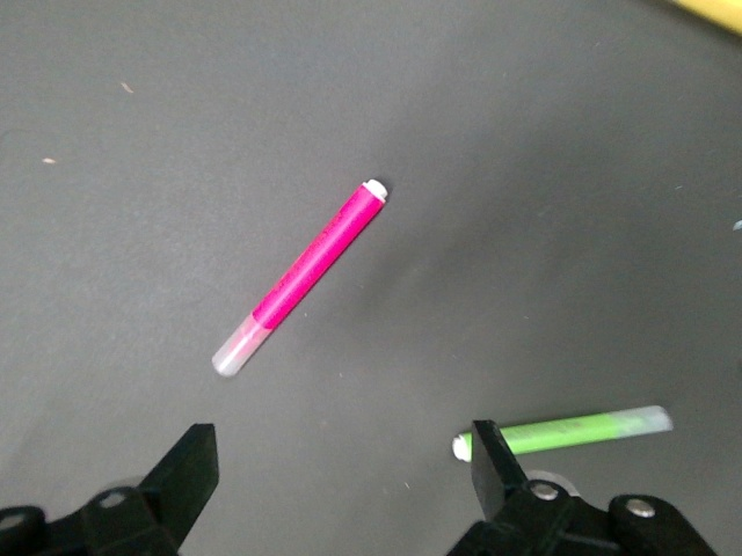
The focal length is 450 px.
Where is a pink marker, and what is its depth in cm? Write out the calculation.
Pixel: (366, 202)
Edges: (218, 372), (381, 184)
Span in the image = √((381 − 218)² + (372 − 184)²) = 249 px
Real span ≈ 13.8 cm
Depth = focal length × real span ÷ span in the image = 450 × 13.8 ÷ 249 = 24.9 cm
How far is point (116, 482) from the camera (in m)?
0.268
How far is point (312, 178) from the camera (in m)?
0.241
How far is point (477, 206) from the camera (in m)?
0.251
